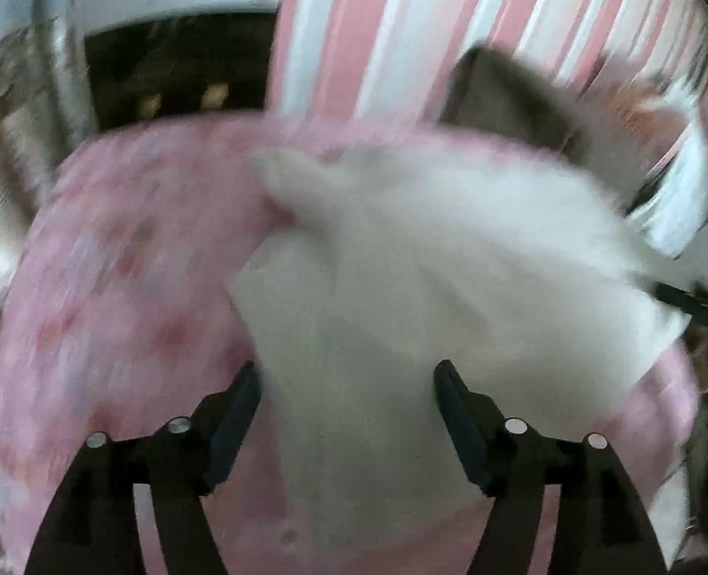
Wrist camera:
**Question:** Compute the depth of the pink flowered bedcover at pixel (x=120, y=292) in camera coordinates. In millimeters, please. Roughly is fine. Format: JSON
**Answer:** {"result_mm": 196}

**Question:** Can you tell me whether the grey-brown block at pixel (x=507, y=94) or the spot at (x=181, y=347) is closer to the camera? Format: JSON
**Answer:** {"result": "spot at (x=181, y=347)"}

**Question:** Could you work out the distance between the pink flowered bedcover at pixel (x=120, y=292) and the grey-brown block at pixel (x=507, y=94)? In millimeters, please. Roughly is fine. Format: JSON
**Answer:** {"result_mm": 964}

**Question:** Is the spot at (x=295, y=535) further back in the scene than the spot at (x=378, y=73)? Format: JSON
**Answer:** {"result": false}

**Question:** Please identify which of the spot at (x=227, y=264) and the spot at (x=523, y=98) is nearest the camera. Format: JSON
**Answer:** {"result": "spot at (x=227, y=264)"}

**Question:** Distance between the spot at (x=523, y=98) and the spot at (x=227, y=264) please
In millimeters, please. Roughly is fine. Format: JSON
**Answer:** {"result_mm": 851}

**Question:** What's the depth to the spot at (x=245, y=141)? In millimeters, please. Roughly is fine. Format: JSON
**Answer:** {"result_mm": 349}

